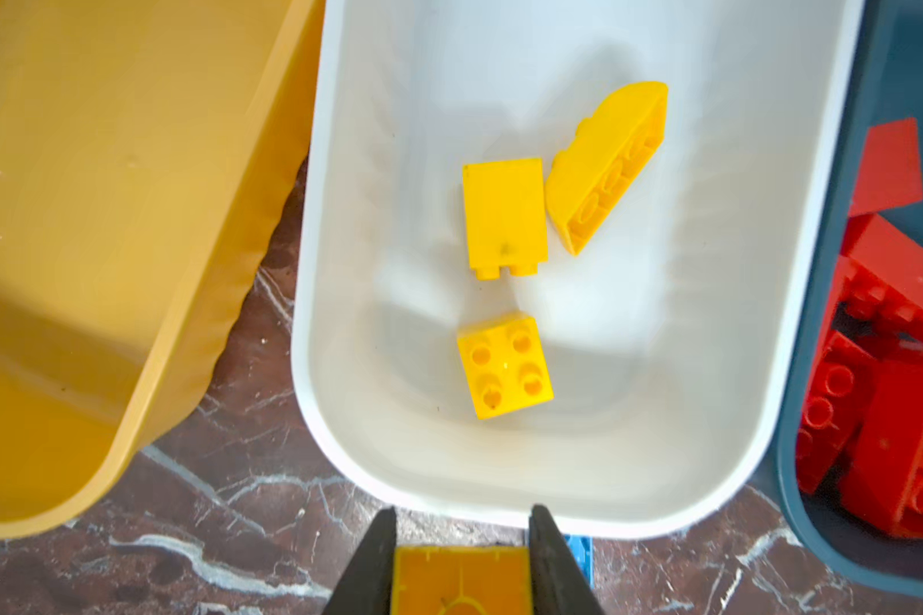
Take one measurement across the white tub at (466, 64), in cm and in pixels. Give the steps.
Real span ≈ 16.3 cm
Opposite edges: (306, 208), (809, 261)
Span in pixels = √((809 - 306)² + (261 - 208)²) = 506 px
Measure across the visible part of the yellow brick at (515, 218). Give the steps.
Real span ≈ 3.1 cm
Opposite edges: (466, 222), (544, 216)
Span in pixels = √((544 - 466)² + (222 - 216)²) = 78 px
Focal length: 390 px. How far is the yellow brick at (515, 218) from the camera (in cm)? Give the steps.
Depth = focal length · real span / span in pixels = 390 · 3.1 / 78 = 15.5 cm
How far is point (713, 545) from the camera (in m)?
0.204
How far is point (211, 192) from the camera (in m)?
0.178
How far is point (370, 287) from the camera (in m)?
0.176
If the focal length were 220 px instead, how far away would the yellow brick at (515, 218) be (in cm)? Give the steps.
Depth = focal length · real span / span in pixels = 220 · 3.1 / 78 = 8.7 cm
